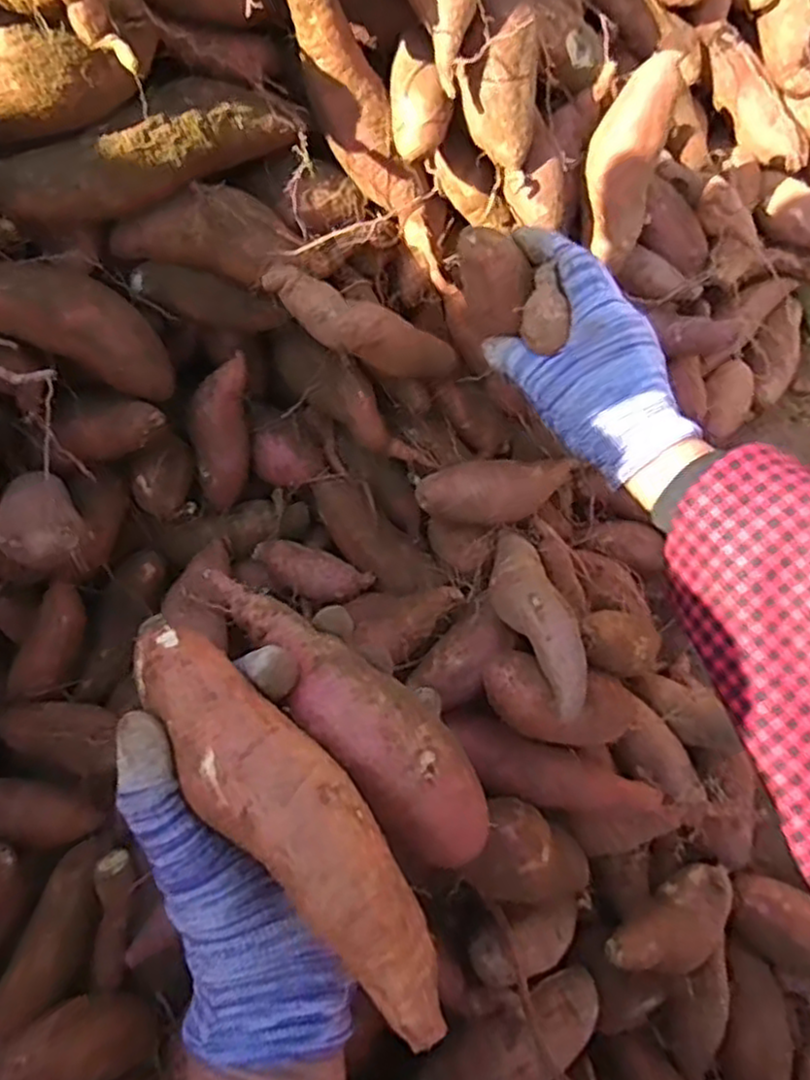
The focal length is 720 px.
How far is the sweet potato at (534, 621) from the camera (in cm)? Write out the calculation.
Edges: (496, 547), (586, 698)
Physical size ≈ 10.2 cm
Apparent size = √((586 − 496)² + (698 − 547)²) = 176 px
Depth = focal length × physical size / apparent size = 720 × 10.2 / 176 = 41.7 cm
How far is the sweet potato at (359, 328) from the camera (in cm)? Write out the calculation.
Edges: (260, 280), (452, 374)
Physical size ≈ 13.8 cm
Apparent size = √((452 − 260)² + (374 − 280)²) = 214 px
Depth = focal length × physical size / apparent size = 720 × 13.8 / 214 = 46.4 cm
